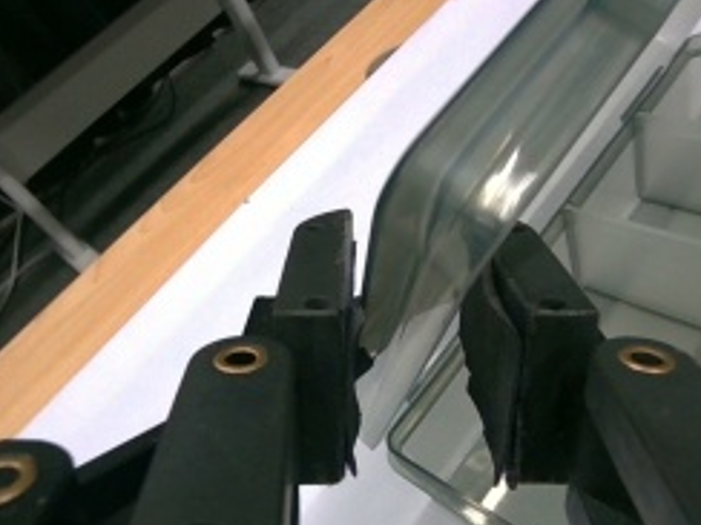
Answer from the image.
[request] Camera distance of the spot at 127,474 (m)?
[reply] Looks like 0.07m.
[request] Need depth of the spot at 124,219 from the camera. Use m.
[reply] Around 1.70m.
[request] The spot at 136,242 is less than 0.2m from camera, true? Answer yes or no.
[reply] No.
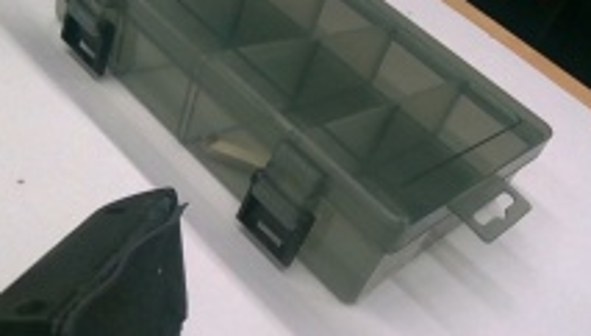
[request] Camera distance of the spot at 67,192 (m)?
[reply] Looks like 0.21m.
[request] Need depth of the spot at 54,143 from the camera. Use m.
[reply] Around 0.23m.
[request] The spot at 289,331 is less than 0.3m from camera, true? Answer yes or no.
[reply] Yes.
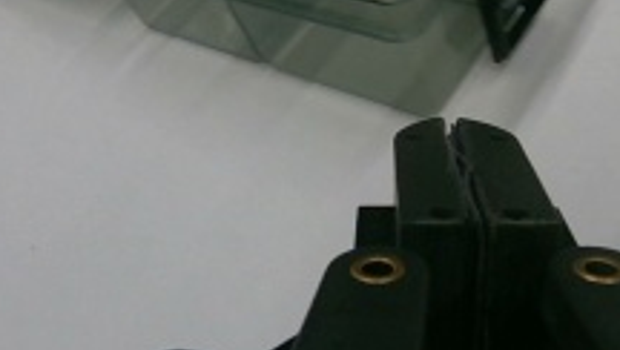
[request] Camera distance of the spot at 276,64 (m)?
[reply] Looks like 0.20m.
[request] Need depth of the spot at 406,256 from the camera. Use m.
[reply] Around 0.08m.
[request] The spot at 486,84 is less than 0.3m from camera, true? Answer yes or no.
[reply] Yes.
